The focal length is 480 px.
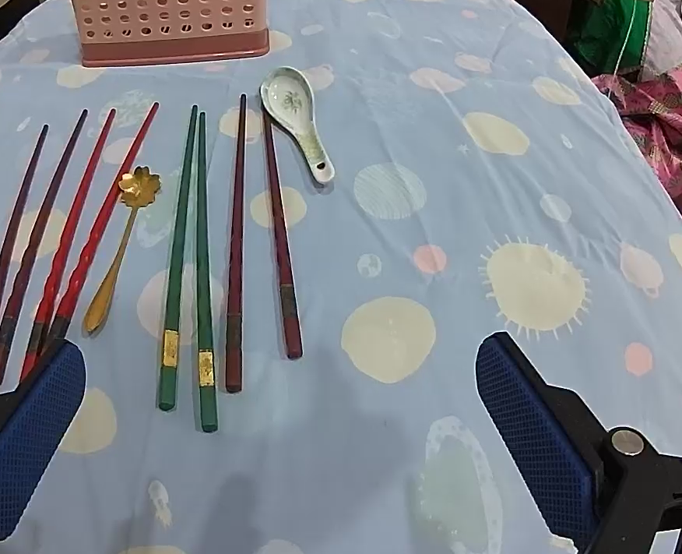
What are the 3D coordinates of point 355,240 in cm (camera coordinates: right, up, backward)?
(0.8, 2.1, -27.8)

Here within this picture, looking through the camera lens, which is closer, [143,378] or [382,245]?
[143,378]

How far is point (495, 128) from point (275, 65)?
19.9cm

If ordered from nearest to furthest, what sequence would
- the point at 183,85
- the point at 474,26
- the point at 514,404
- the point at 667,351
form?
the point at 514,404 → the point at 667,351 → the point at 183,85 → the point at 474,26

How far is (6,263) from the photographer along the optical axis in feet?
0.81

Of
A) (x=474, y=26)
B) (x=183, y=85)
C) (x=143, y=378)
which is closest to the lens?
(x=143, y=378)

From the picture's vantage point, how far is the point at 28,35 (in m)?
0.43

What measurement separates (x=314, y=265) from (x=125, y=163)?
0.507ft

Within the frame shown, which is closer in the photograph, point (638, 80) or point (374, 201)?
point (374, 201)

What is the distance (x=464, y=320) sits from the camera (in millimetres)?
249

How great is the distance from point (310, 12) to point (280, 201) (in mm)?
306

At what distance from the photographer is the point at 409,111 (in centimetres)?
35.6

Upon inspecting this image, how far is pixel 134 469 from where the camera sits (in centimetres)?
18.8

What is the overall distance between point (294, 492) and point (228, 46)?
1.237ft

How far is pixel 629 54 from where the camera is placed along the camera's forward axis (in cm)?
78.6

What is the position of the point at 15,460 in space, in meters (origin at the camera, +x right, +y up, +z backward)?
(-0.058, -0.037, -0.071)

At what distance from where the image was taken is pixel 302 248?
272mm

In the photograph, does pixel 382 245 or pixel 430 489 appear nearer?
pixel 430 489

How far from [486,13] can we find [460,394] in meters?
0.50

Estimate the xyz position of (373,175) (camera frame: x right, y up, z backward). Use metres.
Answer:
(0.022, 0.065, -0.309)

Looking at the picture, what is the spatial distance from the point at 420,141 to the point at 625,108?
75.7 centimetres

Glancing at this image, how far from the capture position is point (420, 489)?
0.639ft

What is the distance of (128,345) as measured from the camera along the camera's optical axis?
0.23 metres
